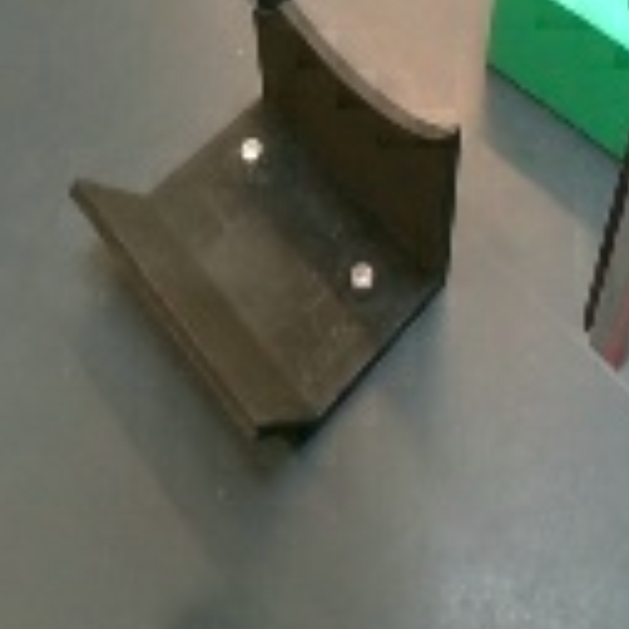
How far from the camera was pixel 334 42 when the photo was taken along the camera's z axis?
0.409 m

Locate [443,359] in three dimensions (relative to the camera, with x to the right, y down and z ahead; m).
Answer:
(0.055, 0.014, 0.324)

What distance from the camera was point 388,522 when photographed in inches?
11.69

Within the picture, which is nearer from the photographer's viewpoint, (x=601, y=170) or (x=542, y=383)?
(x=542, y=383)

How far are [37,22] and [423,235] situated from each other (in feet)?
0.787

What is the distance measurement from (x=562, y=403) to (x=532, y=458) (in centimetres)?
2.3

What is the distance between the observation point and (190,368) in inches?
13.08

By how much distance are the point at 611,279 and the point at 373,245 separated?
0.218 metres

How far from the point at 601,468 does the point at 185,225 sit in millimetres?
195

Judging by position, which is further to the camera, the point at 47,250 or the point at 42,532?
the point at 47,250

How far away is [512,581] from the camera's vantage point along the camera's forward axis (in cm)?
28.3

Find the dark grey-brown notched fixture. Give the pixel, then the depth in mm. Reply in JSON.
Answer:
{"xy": [304, 250], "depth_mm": 344}

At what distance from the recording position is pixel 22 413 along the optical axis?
1.079 feet

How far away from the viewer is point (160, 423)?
0.322m

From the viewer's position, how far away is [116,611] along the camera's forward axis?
0.292 m

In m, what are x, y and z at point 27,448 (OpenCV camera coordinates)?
(-0.113, 0.039, 0.322)

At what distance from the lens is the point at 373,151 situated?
1.060ft

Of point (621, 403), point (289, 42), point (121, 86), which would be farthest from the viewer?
point (121, 86)
